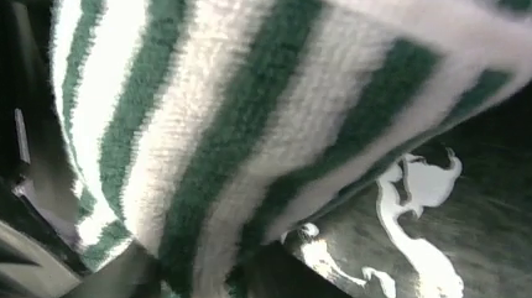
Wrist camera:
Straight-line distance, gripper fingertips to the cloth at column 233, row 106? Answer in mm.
74 mm.

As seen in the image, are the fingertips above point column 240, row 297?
Yes.

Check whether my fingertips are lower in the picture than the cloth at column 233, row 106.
Yes.

